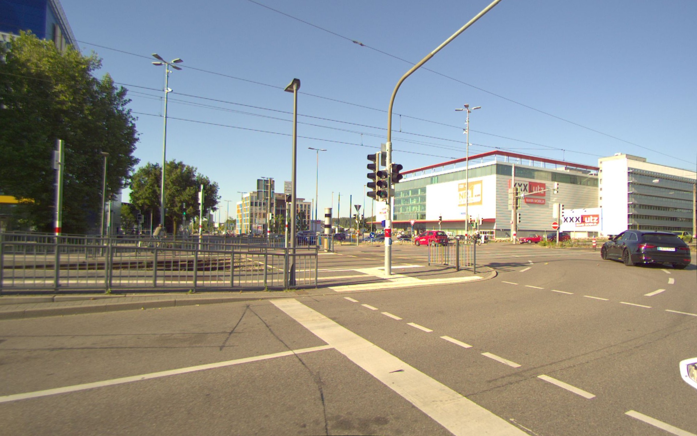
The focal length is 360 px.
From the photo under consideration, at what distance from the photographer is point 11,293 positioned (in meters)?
5.75

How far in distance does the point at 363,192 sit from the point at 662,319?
707 centimetres

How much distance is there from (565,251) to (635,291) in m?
12.5

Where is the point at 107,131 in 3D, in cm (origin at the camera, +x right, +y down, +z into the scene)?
(-2090, -735, 3071)

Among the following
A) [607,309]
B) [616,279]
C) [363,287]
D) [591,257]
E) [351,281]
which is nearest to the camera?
[607,309]

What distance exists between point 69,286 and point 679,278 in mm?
15263

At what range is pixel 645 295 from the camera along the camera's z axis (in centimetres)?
785

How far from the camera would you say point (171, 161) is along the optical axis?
170ft

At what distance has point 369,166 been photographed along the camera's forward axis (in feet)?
35.0

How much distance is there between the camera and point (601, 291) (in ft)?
26.8

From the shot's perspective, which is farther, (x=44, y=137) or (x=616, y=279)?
(x=44, y=137)

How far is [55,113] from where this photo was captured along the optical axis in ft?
94.5

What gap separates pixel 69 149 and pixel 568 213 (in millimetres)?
81353

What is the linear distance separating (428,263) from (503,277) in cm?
291

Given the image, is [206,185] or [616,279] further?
[206,185]

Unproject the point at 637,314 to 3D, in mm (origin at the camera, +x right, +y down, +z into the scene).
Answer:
(4950, 1558, 6172)

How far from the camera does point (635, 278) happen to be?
1040 cm

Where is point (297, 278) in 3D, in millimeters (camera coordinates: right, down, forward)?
(-1259, 1289, 8357)

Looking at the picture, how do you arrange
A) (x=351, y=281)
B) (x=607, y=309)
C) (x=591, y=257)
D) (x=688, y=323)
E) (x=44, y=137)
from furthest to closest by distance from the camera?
(x=44, y=137)
(x=591, y=257)
(x=351, y=281)
(x=607, y=309)
(x=688, y=323)

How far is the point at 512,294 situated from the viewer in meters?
7.75

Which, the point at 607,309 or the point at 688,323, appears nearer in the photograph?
the point at 688,323

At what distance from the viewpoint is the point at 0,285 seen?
5.91 m

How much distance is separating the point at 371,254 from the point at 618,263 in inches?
394
